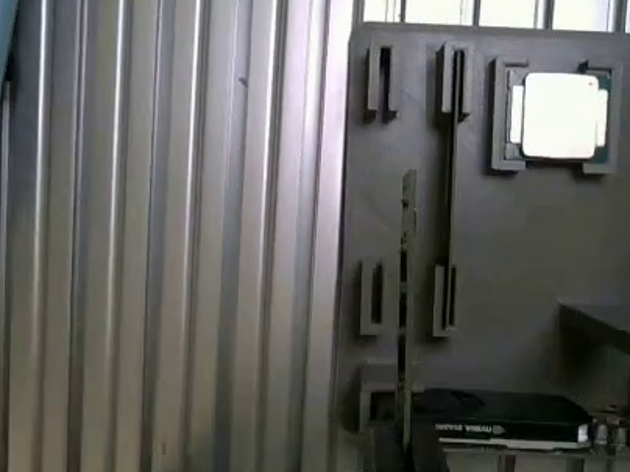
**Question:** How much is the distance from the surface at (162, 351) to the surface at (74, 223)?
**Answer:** About 3 inches apart.

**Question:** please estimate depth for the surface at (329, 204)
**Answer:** Close to 13 inches.

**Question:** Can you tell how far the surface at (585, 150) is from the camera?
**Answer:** 12 inches, roughly.

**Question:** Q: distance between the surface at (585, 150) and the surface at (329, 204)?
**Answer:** Just about 5 inches.

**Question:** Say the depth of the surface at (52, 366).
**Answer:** Estimated at 13 inches.

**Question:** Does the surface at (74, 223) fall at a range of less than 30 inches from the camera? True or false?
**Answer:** True

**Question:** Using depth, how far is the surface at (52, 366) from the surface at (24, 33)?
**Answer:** Around 7 inches.

